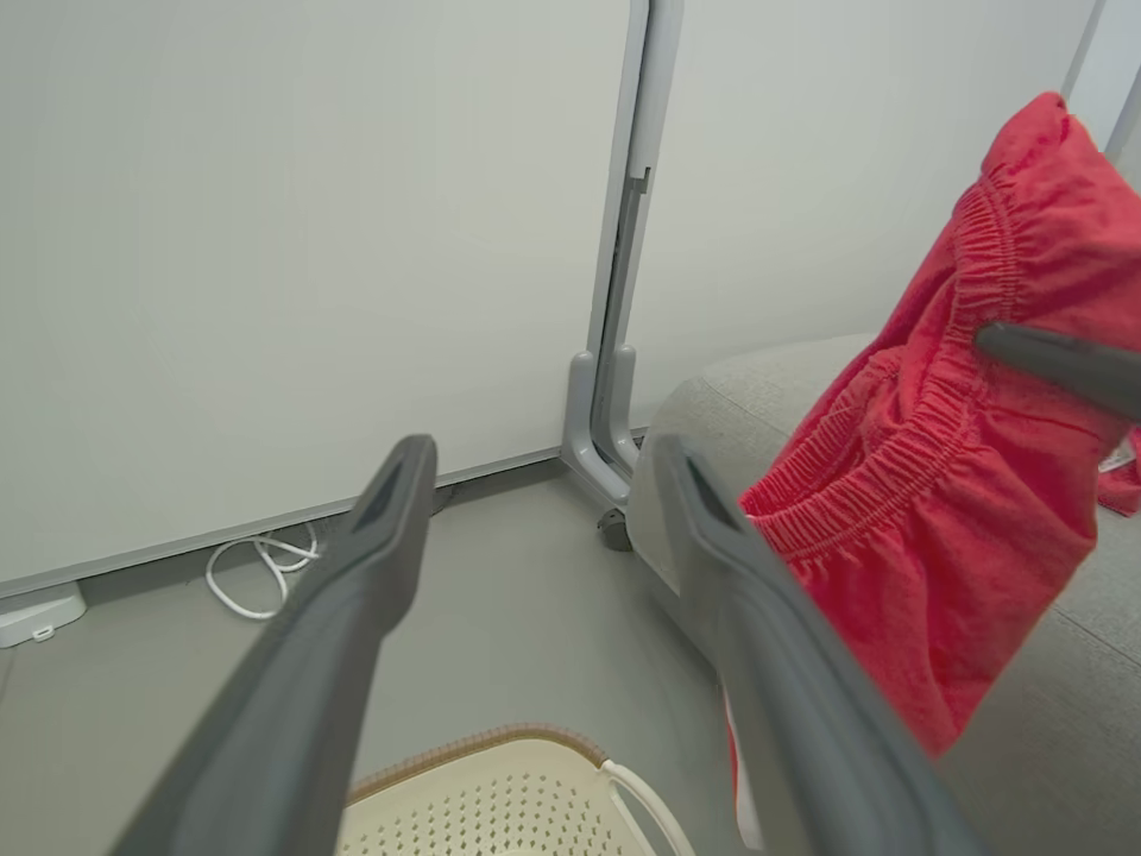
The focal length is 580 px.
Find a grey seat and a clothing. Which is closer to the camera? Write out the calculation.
Grey seat: pixel (1139, 747), depth ≈ 29.1 cm
Clothing: pixel (922, 501), depth ≈ 17.1 cm
Compare the depths: 17.1 < 29.1
Closer to the camera: clothing
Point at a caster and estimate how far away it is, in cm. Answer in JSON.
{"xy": [610, 539], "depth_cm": 84.5}
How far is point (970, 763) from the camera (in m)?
0.36
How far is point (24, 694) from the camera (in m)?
0.56
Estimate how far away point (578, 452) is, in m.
0.92
